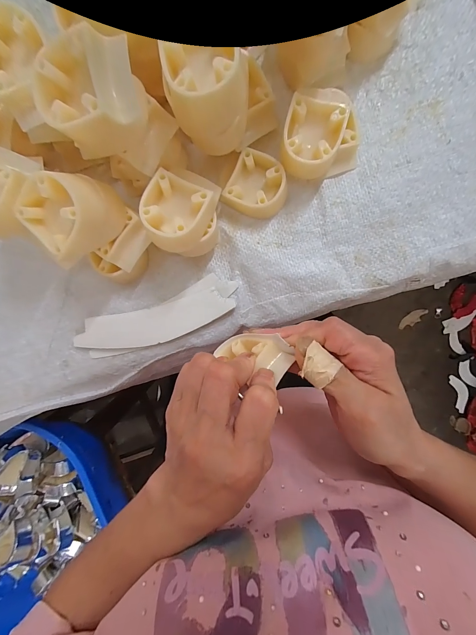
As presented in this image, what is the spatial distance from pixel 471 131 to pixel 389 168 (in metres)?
0.072

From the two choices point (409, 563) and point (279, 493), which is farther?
point (279, 493)

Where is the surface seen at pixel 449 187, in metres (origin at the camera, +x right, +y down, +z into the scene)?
(0.185, -0.114, 0.228)

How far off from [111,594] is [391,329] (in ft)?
3.251

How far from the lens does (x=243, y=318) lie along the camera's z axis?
0.248 meters

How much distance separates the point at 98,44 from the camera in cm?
14.6

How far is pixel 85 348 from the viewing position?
0.848 ft

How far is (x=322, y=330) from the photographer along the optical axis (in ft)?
0.561

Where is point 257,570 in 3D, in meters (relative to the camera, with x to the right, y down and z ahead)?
(0.011, 0.147, 0.152)

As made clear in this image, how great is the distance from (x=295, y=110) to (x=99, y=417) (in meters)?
0.668

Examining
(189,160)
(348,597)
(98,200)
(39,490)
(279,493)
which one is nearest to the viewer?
(348,597)

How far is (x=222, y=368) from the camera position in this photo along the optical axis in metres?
0.142

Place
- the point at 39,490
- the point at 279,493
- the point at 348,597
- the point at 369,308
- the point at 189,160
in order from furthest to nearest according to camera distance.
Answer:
the point at 369,308 → the point at 39,490 → the point at 189,160 → the point at 279,493 → the point at 348,597

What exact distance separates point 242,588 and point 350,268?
240 millimetres

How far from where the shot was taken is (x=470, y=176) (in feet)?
0.741

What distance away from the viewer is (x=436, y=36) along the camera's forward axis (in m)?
0.225

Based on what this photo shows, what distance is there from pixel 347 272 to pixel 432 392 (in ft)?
3.205

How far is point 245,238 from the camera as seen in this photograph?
0.795ft

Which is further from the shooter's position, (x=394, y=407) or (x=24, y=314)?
(x=24, y=314)

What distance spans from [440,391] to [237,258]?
1.062 meters

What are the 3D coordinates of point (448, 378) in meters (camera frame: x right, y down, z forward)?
(0.751, 0.219, 0.935)

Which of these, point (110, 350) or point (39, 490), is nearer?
point (110, 350)

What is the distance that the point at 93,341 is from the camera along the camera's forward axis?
0.256m
